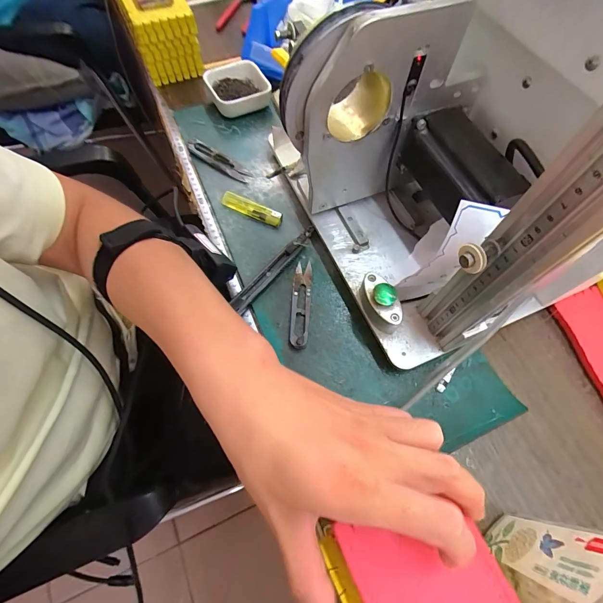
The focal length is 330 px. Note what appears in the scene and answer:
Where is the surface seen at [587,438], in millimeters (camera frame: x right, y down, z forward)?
(266, 128, 311)

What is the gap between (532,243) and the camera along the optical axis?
193 mm

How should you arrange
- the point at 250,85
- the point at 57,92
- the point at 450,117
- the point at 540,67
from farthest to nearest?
the point at 57,92 > the point at 250,85 > the point at 450,117 > the point at 540,67

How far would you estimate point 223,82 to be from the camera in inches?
19.40

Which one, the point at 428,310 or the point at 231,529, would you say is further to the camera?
the point at 231,529

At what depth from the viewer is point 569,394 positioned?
327 millimetres

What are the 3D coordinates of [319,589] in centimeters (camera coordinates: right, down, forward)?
(1.0, 15.5, 18.0)

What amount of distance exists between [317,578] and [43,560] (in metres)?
0.290

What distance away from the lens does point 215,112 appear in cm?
48.7

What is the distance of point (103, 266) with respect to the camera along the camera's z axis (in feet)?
0.867

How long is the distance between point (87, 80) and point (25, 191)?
702 mm

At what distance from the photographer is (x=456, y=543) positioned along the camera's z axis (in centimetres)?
16.2

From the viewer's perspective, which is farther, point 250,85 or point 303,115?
point 250,85

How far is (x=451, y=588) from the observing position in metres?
0.193

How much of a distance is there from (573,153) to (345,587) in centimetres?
27.1

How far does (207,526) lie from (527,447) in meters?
0.810

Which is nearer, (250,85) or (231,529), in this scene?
(250,85)

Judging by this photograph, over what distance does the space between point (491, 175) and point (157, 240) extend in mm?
288

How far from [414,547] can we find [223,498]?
79.2 centimetres

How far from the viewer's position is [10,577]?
298 millimetres

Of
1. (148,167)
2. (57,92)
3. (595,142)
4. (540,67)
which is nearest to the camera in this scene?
(595,142)

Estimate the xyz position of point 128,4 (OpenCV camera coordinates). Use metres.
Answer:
(-0.237, -0.407, 0.456)

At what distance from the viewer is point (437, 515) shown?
161 mm
